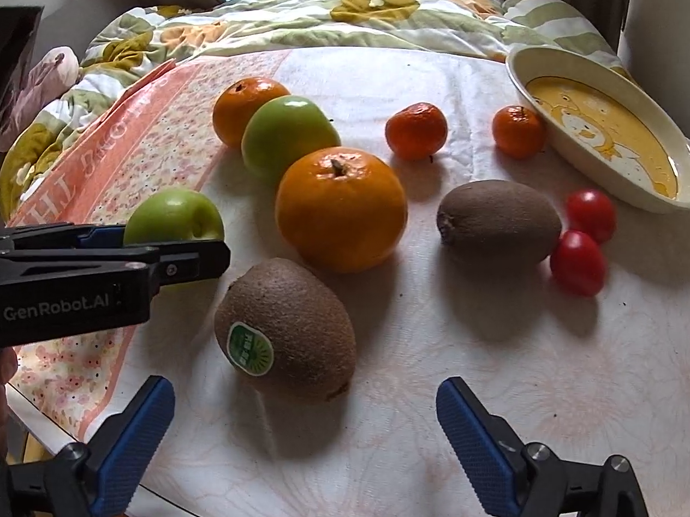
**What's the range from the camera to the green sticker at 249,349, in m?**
Close to 0.118 metres.

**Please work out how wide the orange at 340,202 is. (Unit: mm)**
58 millimetres, roughly.

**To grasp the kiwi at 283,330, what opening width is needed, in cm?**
Somewhere near 4.7 centimetres.

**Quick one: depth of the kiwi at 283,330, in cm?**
11.7 centimetres from the camera.

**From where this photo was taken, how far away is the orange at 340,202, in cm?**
Around 12.7 centimetres.

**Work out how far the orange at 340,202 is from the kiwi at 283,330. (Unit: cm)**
5.4 centimetres or so.

